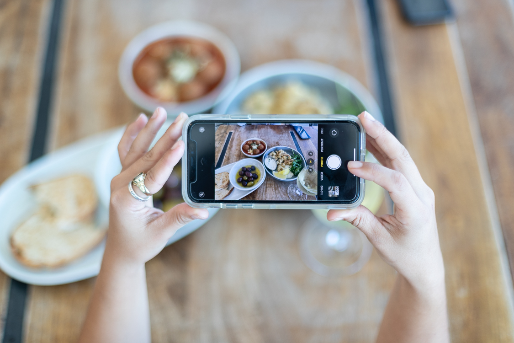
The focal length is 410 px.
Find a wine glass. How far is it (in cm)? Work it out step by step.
Position in the image: (337, 239)
Opposite edges: (312, 270), (382, 189)
Apparent span = √((382 - 312)² + (270 - 189)²) = 107 px
Physical span ≈ 12.2 cm
Distance = focal length × physical span / apparent span = 410 × 12.2 / 107 = 46.7 cm
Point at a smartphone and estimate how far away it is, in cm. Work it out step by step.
Position in the image: (272, 161)
Opposite edges: (183, 161), (364, 158)
Apparent span = √((364 - 183)² + (161 - 158)²) = 181 px
Physical span ≈ 15.3 cm
Distance = focal length × physical span / apparent span = 410 × 15.3 / 181 = 34.7 cm
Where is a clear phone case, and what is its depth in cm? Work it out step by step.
Position in the image: (278, 120)
Opposite edges: (183, 159), (364, 159)
Apparent span = 364 - 183 = 181 px
Physical span ≈ 15.2 cm
Distance = focal length × physical span / apparent span = 410 × 15.2 / 181 = 34.4 cm
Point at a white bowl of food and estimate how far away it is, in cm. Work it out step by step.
Position in the image: (297, 90)
Opposite edges: (216, 106), (370, 93)
Apparent span = √((370 - 216)² + (106 - 93)²) = 155 px
Physical span ≈ 18.9 cm
Distance = focal length × physical span / apparent span = 410 × 18.9 / 155 = 50.0 cm
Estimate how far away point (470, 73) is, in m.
0.534
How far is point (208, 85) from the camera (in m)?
0.519
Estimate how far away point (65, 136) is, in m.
0.518
